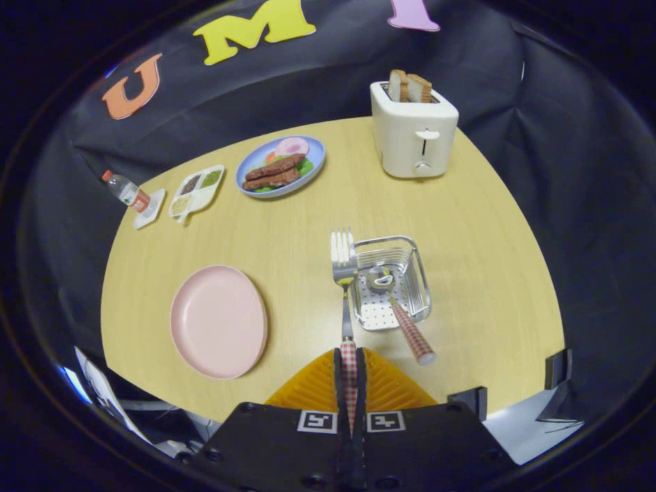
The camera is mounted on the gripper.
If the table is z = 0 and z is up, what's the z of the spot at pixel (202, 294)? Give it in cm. about 1.5 cm
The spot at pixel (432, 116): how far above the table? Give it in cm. about 16.7 cm
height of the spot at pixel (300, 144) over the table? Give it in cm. about 2.6 cm
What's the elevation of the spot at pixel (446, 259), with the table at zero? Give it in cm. about 0.0 cm
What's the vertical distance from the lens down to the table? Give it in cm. about 31.9 cm
